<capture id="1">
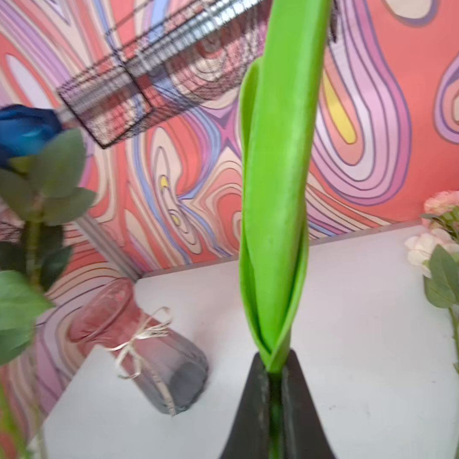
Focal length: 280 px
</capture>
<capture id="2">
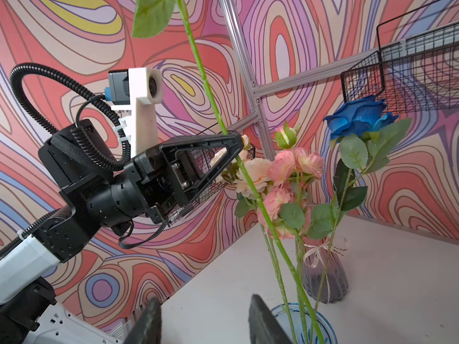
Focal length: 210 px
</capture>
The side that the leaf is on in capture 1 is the left.
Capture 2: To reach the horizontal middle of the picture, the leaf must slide left.
